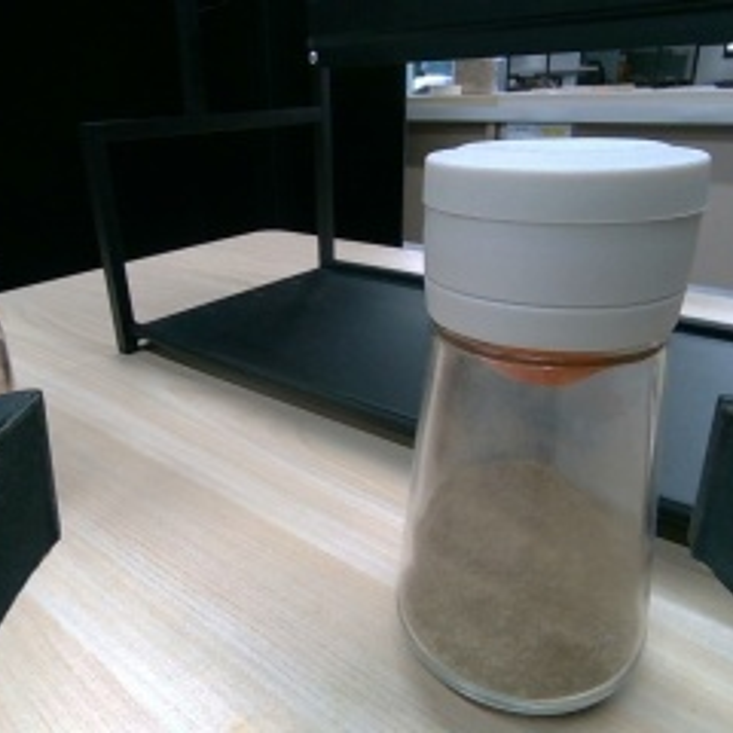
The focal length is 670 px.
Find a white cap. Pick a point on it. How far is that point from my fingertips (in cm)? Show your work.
Where the fingertips would meet: at (360, 405), depth ≈ 11.2 cm
White cap: at (563, 215), depth ≈ 12.9 cm
Ahead = object depth - fingertip depth = 12.9 - 11.2 = 1.7 cm
Right of the fingertips ≈ 4.1 cm
Down from the fingertips ≈ -3.6 cm
Straight-line distance = √(ahead² + right² + down²) = √(1.7² + 4.1² + (-3.6)²) = 5.7 cm
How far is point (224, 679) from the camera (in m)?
0.185
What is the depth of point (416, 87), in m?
1.771
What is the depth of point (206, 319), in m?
0.430
